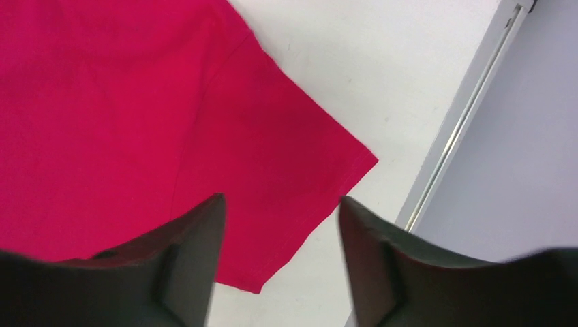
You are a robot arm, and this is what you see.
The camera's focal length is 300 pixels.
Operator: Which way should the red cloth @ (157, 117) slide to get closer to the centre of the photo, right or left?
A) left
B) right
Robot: B
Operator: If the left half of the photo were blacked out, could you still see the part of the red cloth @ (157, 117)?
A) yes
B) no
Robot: B
